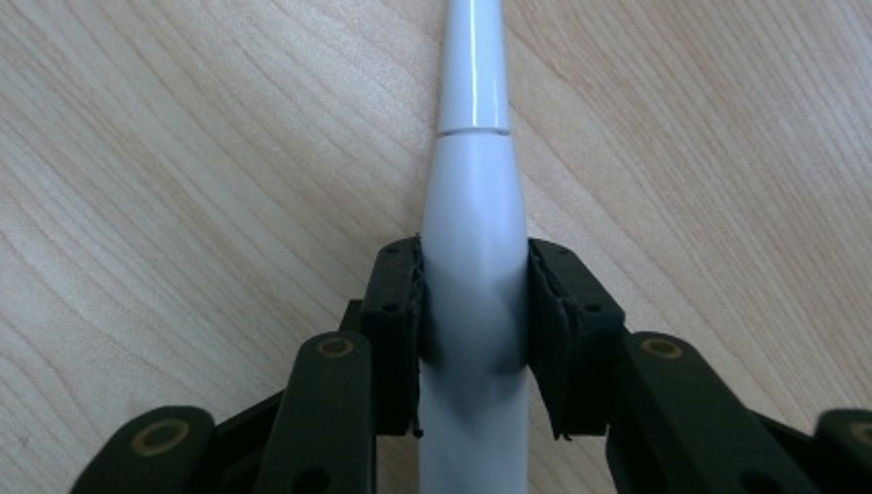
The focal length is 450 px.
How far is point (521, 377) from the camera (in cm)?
9.1
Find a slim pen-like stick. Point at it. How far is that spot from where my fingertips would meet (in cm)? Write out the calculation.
Where the fingertips would meet: at (470, 281), depth ≈ 11.2 cm
Slim pen-like stick: at (474, 256), depth ≈ 8.6 cm
Forward = object depth - fingertip depth = 8.6 - 11.2 = -2.6 cm
Right of the fingertips ≈ -0.1 cm
Down from the fingertips ≈ -0.7 cm
Total distance = √(forward² + right² + down²) = √((-2.6)² + (-0.1)² + (-0.7)²) = 2.7 cm
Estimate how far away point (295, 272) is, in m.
0.11
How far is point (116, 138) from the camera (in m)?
0.10
